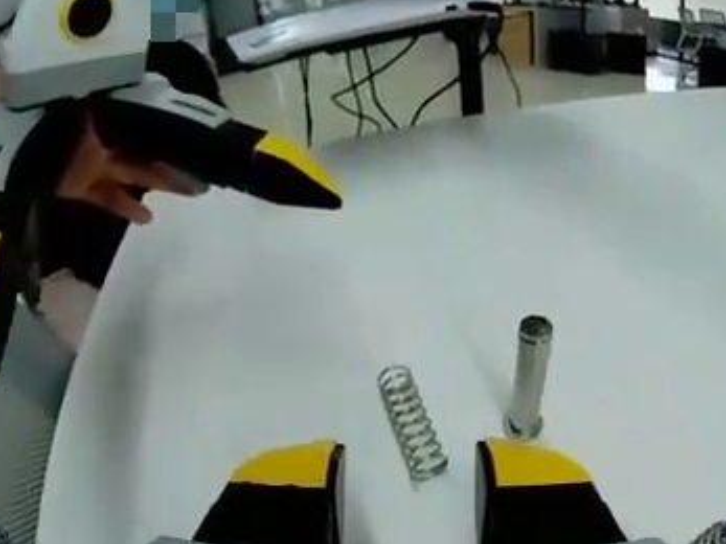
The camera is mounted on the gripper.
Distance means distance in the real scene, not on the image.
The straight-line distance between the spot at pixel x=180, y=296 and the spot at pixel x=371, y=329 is 140 millimeters.
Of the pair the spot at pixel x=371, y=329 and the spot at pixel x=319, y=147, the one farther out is the spot at pixel x=319, y=147.
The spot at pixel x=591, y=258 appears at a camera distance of 249 millimeters.
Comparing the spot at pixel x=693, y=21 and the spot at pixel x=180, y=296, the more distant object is the spot at pixel x=693, y=21.
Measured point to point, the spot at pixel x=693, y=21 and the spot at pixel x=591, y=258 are 5805 millimeters apart.
